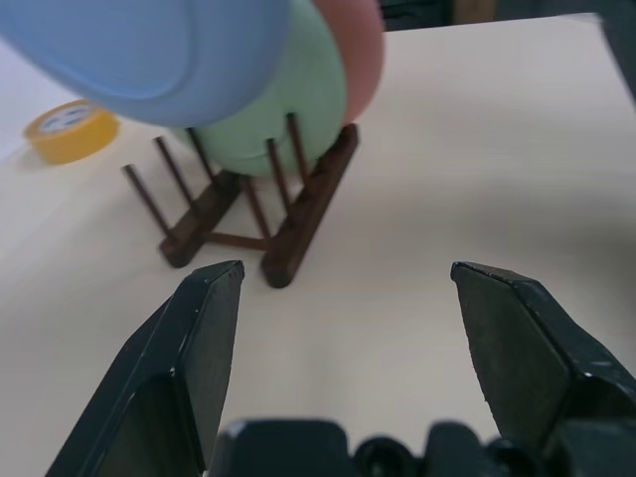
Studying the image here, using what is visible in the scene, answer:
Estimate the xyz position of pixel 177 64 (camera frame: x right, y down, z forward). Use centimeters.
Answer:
(-6.6, -8.3, 18.1)

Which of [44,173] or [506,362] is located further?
[44,173]

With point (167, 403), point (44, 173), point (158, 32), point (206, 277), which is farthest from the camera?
point (44, 173)

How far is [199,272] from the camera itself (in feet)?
0.278

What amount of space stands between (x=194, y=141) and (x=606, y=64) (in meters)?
0.442

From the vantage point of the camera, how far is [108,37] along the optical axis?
7.03 inches

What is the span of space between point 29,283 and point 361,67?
0.338 meters

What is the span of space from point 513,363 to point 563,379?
0.013 m

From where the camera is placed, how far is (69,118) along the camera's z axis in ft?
1.642

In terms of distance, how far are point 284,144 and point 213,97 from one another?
10.5cm

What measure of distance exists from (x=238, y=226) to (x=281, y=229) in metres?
0.064

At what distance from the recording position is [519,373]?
0.238 feet

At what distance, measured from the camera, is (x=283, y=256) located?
278 mm

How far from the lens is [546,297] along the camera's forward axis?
7.3 cm

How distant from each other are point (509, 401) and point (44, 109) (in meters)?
0.699

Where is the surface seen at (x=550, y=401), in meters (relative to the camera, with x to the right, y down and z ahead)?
(0.039, 0.027, 0.064)

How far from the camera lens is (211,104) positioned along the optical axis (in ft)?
0.658

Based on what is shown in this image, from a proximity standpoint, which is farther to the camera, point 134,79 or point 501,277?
point 134,79

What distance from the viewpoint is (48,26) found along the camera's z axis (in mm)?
178

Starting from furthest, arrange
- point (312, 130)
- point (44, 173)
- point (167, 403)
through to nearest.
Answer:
point (44, 173) → point (312, 130) → point (167, 403)

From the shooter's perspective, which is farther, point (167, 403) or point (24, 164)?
point (24, 164)

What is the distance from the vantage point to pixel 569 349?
0.063 metres

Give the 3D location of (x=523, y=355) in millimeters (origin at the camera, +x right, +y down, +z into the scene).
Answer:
(38, 21, 72)
